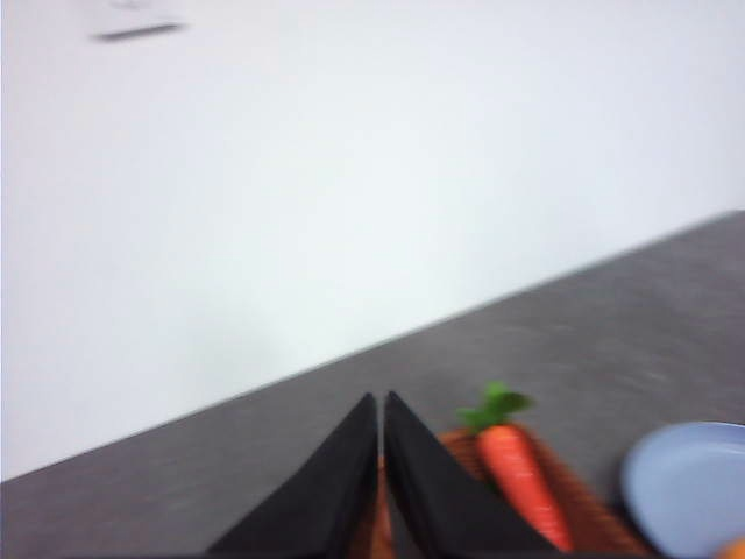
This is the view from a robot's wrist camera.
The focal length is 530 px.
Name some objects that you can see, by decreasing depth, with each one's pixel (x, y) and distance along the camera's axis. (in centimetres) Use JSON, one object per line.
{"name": "light blue plate", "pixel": [683, 485], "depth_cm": 52.0}
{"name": "red toy carrot", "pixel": [505, 451], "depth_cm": 49.6}
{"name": "brown tray", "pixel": [593, 528], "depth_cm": 43.3}

